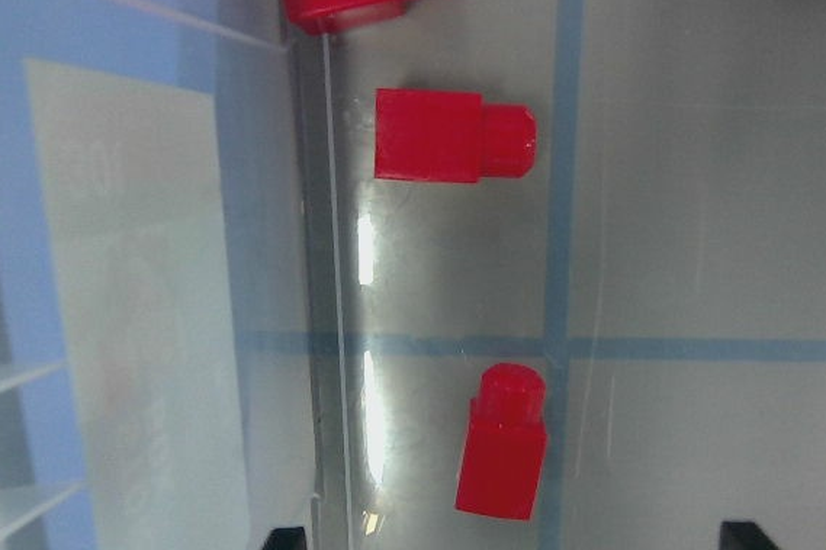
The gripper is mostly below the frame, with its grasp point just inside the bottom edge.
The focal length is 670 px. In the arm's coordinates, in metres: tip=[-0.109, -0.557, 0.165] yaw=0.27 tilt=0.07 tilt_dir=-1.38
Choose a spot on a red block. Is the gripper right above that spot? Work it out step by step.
Red block: pixel (505, 440)
Going straight down, the gripper lands at: (491, 398)
Error right in the image ≈ 0.005 m
Error up in the image ≈ -0.015 m
Image right, in the arm's axes = (cos(yaw), sin(yaw)) = (cos(0.27), sin(0.27)) = (0.964, 0.267)
Image up, in the arm's axes = (-sin(yaw), cos(yaw)) = (-0.267, 0.964)
Move = error right · image right + error up · image up = 0.005 · (0.964, 0.267) + (-0.015) · (-0.267, 0.964) = (0.009, -0.013) m
Goal = tip + move = (-0.109, -0.557) + (0.009, -0.013) = (-0.100, -0.570) m
Distance to move = √(0.009² + (-0.013)²) = 0.016 m
Lined up (within 0.02 m)? 0.016 < 0.02, so yes
